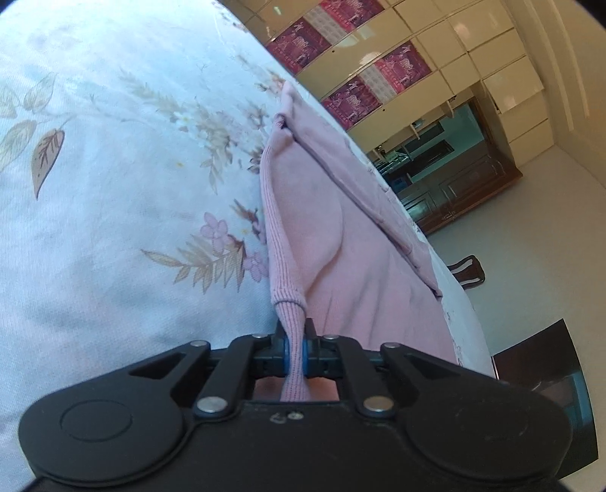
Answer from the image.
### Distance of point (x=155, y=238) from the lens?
That's 12.2 cm.

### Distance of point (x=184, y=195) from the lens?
That's 15.0 cm.

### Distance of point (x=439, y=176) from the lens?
That's 337.9 cm.

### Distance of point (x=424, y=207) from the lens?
That's 335.6 cm.

